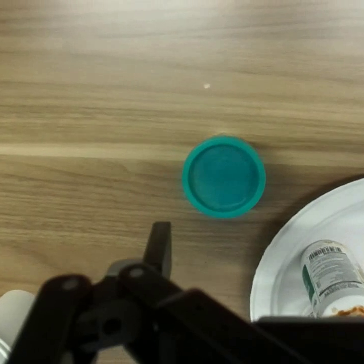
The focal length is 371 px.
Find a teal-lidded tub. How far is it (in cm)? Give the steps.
Location: (223, 177)
Opposite edges: (182, 177), (265, 177)
Span in the image = 265 - 182 = 83 px
Real span ≈ 5.0 cm
Depth = focal length × real span / span in the image = 371 × 5.0 / 83 = 22.3 cm
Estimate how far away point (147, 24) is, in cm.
25.4
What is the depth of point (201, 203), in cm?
23.1
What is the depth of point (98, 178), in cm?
29.1
